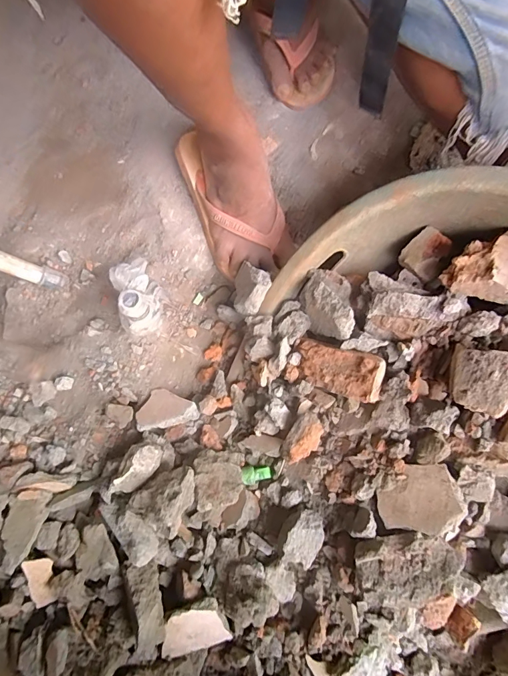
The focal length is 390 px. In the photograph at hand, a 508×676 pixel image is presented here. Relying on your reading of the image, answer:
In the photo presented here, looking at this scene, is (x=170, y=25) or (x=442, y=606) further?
(x=442, y=606)

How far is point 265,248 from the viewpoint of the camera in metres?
0.519

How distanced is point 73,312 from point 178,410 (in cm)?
19.3

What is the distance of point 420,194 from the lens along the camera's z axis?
0.387 m

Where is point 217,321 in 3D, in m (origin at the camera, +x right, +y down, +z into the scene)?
(-0.048, -0.019, 0.512)

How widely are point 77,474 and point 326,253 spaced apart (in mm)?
376

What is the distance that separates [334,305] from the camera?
0.416 metres

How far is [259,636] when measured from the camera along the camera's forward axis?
0.369m

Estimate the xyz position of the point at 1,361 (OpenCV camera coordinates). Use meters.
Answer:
(-0.323, 0.031, 0.488)

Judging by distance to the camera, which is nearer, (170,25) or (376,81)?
(170,25)

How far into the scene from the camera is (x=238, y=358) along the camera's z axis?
480 millimetres

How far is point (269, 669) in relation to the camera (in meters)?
0.362

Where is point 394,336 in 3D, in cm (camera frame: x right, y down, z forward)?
(14.9, 0.0, 42.4)

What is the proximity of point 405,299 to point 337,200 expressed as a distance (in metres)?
0.218

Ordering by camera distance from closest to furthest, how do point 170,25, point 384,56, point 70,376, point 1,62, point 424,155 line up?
1. point 170,25
2. point 384,56
3. point 70,376
4. point 424,155
5. point 1,62

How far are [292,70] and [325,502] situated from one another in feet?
1.851

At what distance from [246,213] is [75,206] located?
0.247m

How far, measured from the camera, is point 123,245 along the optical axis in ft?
1.749

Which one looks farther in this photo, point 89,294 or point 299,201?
point 299,201

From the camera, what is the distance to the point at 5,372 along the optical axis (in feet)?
1.593

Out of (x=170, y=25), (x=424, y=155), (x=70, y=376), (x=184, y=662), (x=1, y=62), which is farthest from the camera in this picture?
(x=1, y=62)

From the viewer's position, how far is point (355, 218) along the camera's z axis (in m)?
0.416

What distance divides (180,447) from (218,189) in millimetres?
318
